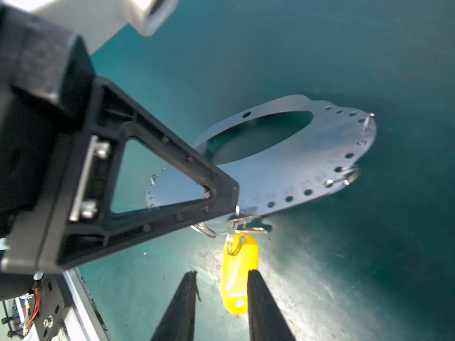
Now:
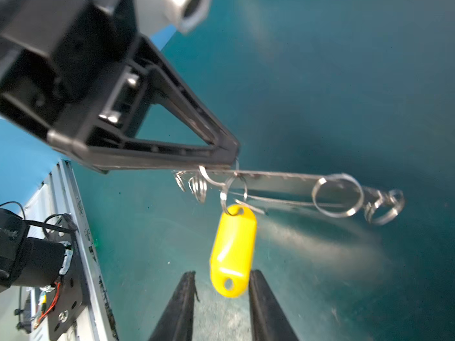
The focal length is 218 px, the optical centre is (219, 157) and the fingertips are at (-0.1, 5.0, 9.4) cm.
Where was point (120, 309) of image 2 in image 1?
[104, 305]
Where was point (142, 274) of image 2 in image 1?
[120, 269]
